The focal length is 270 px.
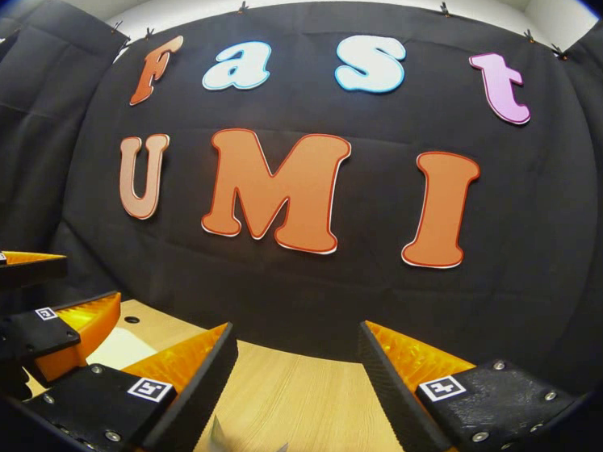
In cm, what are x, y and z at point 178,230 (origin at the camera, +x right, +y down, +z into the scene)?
(-35.9, 1.9, 70.6)

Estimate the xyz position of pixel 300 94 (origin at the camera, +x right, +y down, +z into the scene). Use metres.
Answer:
(0.000, -0.383, 0.596)

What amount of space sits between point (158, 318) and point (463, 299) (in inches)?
36.07

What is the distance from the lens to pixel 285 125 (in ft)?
1.995

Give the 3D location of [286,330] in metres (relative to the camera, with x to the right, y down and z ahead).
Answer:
(-0.041, 0.329, 0.669)

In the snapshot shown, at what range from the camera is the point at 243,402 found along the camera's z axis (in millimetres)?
438

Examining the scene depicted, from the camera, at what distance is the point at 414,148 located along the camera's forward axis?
0.539 metres

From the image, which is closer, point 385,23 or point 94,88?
point 385,23

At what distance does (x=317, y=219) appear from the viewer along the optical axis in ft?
1.976

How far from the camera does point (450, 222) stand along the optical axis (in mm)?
535

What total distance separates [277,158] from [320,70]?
12.03 inches

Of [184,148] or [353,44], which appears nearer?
[353,44]

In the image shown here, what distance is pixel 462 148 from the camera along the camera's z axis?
1.673 feet

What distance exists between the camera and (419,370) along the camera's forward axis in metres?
0.087

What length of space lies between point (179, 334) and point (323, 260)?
51.2 centimetres

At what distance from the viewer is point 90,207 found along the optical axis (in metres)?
0.814

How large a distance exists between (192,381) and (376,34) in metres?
0.859

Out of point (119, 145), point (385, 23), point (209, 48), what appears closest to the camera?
point (385, 23)

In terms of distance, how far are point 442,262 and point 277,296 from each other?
0.424 metres

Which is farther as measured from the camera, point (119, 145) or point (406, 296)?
point (119, 145)

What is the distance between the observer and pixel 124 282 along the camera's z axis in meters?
0.800

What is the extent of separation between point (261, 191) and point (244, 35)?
638mm

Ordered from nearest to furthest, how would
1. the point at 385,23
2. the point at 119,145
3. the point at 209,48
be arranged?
the point at 385,23, the point at 209,48, the point at 119,145
